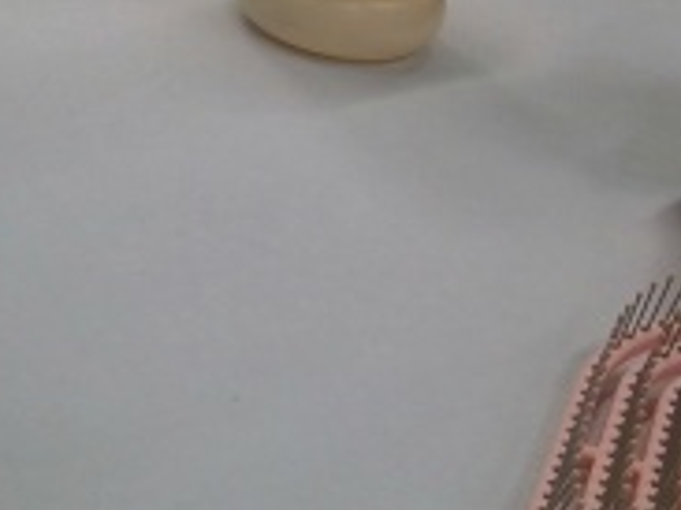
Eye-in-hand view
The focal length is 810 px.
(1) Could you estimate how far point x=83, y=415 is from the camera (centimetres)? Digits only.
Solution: 18.5
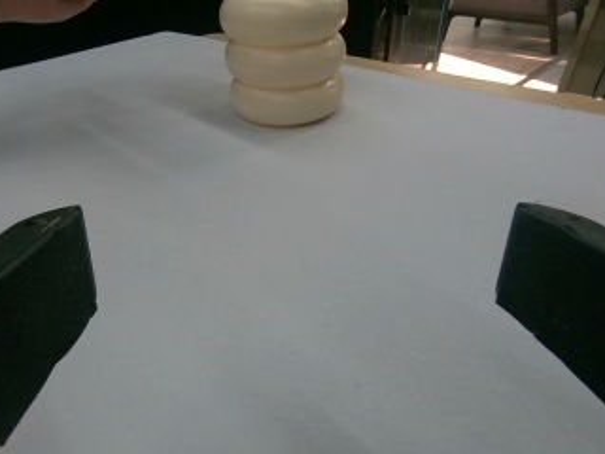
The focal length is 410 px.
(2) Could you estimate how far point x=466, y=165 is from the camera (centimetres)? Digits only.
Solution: 29.5
